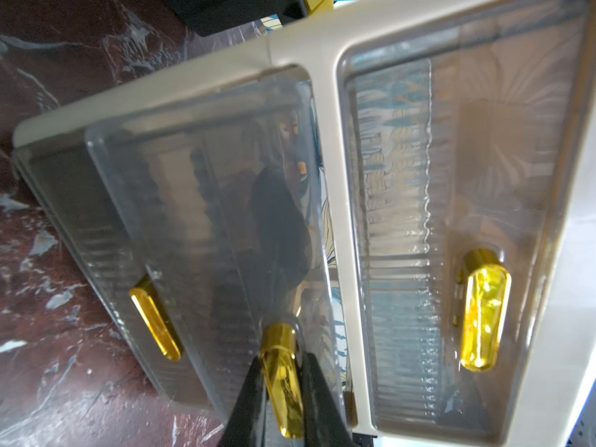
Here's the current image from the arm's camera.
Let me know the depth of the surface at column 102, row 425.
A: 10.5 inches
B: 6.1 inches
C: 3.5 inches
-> B
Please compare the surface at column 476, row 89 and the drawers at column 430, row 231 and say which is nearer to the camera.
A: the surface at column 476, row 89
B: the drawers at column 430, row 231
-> A
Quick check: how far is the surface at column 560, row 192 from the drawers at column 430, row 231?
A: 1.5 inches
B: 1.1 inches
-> A
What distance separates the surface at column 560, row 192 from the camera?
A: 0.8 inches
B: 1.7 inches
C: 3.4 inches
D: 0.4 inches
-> C
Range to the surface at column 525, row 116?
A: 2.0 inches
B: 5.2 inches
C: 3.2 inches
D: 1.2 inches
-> C
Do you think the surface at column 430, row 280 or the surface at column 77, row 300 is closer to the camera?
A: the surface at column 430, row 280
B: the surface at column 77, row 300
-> A
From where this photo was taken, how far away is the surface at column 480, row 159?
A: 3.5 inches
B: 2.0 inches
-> A
